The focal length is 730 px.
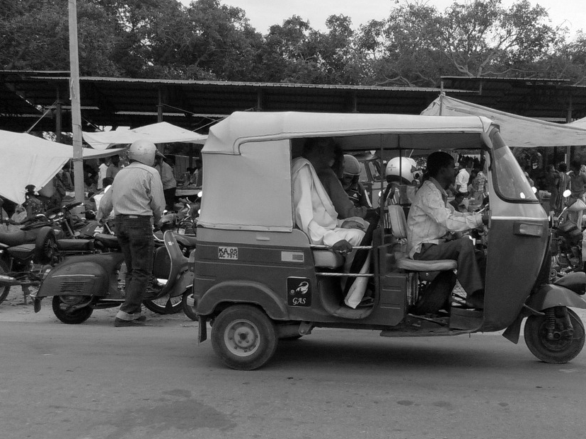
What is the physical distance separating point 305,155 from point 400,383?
6.50ft

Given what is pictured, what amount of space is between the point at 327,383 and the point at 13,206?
11326 millimetres

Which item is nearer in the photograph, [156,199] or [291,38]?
[156,199]

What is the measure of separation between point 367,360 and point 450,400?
1233 millimetres

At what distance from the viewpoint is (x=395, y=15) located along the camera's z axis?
33119 mm

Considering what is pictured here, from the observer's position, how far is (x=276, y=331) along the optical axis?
18.9 feet

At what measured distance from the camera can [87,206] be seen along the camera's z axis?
1360 cm

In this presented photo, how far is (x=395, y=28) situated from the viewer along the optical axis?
3277 cm

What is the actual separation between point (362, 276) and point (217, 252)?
117 cm

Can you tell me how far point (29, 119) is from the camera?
85.0ft

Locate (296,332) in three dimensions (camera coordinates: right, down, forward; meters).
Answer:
(0.03, 0.89, 5.75)

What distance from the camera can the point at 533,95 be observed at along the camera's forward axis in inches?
820

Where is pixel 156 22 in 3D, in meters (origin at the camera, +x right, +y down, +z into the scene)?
(-5.28, -7.68, 28.77)

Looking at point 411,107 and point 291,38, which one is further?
point 291,38

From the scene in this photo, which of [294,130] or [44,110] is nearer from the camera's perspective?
[294,130]

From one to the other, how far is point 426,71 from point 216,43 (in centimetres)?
918

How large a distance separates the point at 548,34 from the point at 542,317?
28866 millimetres

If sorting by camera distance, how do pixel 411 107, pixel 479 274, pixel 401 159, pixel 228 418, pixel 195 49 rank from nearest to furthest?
pixel 228 418
pixel 479 274
pixel 401 159
pixel 411 107
pixel 195 49

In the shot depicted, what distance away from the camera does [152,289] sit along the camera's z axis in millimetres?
7917

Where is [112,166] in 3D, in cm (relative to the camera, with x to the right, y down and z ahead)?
(-461, -136, 1896)

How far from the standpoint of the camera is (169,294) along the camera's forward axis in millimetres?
7951

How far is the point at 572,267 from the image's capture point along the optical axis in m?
9.42

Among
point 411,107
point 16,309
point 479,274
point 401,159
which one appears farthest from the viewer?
point 411,107
